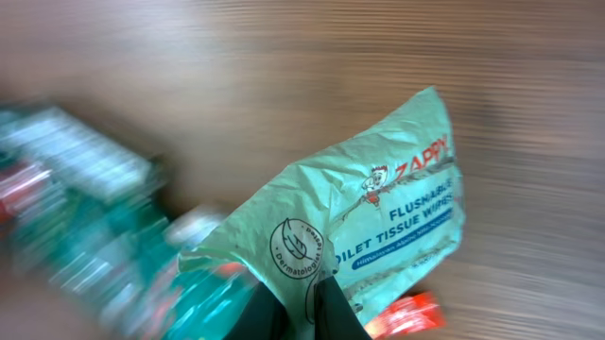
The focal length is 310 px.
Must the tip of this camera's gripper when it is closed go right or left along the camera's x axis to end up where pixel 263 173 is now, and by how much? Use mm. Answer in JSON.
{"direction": "left", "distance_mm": 25}

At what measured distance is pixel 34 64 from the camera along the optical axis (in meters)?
0.21

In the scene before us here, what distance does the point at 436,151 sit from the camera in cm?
12.0

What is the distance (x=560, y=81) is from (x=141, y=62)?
25.3 centimetres

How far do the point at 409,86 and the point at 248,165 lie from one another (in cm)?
11.6

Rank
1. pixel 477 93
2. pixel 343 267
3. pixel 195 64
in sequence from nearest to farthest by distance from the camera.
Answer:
1. pixel 343 267
2. pixel 477 93
3. pixel 195 64

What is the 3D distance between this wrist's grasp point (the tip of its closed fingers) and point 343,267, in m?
0.01

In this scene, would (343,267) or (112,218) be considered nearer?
(343,267)

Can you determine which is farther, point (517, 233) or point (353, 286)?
point (517, 233)

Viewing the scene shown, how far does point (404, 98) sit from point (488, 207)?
9.0 centimetres

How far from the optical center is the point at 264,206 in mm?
89

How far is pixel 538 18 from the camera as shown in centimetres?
16.1

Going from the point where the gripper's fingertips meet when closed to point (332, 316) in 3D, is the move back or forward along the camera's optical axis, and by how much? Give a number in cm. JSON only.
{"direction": "back", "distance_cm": 3.2}

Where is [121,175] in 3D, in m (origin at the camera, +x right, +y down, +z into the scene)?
(-0.120, 0.004, 0.205)

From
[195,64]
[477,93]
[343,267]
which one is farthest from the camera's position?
[195,64]

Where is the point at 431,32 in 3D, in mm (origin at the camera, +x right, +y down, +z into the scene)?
(74, -77, 171)

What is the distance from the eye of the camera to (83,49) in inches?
8.11

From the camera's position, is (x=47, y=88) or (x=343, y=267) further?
(x=47, y=88)

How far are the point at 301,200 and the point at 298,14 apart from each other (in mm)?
132

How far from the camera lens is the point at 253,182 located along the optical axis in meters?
0.22

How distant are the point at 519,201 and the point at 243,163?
18.1 centimetres

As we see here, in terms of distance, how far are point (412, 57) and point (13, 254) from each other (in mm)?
367

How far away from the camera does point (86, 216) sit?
8.67 inches

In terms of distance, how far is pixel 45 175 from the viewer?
0.21 meters

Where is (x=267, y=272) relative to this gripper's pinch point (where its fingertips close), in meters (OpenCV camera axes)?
(-0.008, -0.008, -0.017)

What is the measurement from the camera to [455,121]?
0.602 ft

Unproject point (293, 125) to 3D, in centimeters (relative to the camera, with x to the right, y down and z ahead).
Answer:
(-0.4, -2.8, 20.0)
